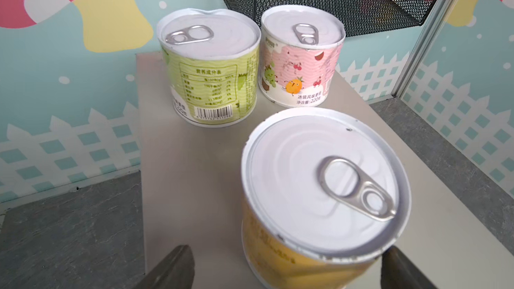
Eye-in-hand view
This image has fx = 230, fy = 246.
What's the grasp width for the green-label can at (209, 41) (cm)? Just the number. 6.4
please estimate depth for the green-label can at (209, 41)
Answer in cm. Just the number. 16.7
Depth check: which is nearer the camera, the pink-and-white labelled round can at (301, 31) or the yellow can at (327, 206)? yellow can
